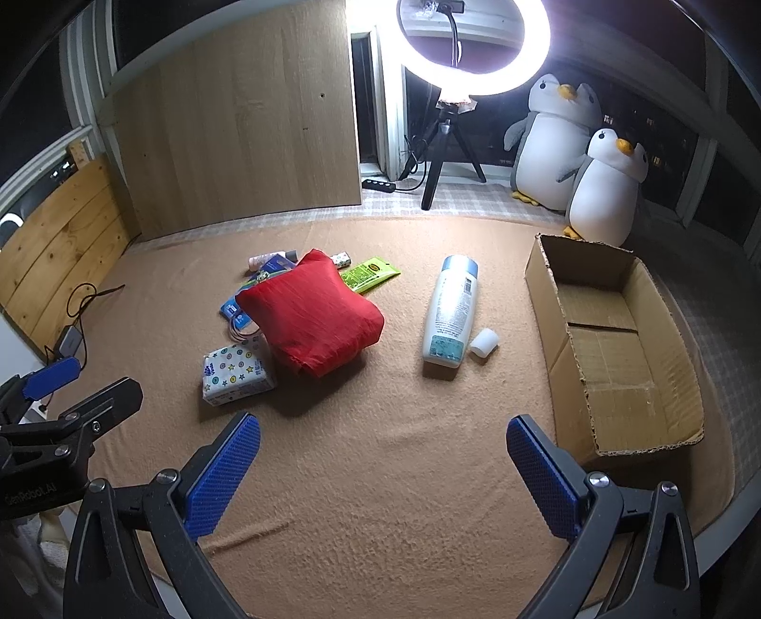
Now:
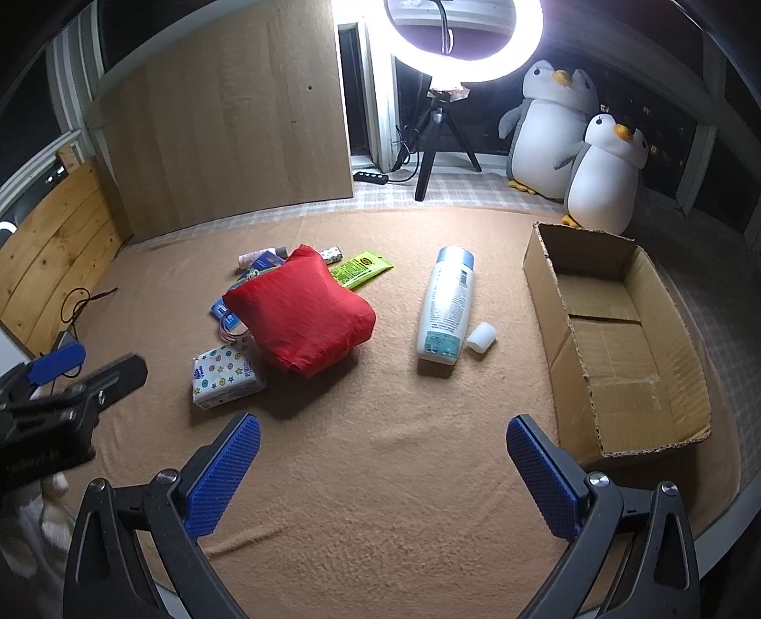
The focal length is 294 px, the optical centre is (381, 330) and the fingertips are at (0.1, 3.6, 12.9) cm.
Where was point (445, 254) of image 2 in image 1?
[450, 262]
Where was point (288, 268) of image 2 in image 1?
[300, 271]
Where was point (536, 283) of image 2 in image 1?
[537, 292]
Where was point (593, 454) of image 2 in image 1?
[589, 453]
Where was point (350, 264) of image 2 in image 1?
[358, 269]
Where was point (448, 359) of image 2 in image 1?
[452, 362]
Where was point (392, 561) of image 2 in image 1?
[395, 555]
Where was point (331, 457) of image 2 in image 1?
[338, 454]
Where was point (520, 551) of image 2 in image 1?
[518, 547]
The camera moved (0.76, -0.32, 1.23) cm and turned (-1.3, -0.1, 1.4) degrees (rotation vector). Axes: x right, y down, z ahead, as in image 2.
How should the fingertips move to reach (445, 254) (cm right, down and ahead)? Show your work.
In image 1: (450, 262)
Lens distortion: small
Corrected for the turn = (450, 262) rotated by (1.3, 0.1, -1.4) degrees = (449, 253)
Parallax in x = 449 − 445 = 4 px, too small to triangulate
Estimated depth ≈ 32.1 cm
Right of the camera ≈ 7.3 cm
Down from the camera ≈ -8.6 cm
From the fingertips = (right, down, depth) − fingertips = (7.3, -8.6, 32.1) − (0.1, 3.6, 12.9) = (7.2, -12.2, 19.2) cm
Between the fingers? no
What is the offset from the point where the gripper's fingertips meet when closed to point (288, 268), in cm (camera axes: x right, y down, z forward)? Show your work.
In image 1: (300, 271)
Lens distortion: too large to triangulate
Estimated depth ≈ 26.6 cm
Right of the camera ≈ -8.9 cm
Down from the camera ≈ -5.9 cm
From the fingertips = (right, down, depth) − fingertips = (-8.9, -5.9, 26.6) − (0.1, 3.6, 12.9) = (-9.0, -9.5, 13.7) cm
Between the fingers? no
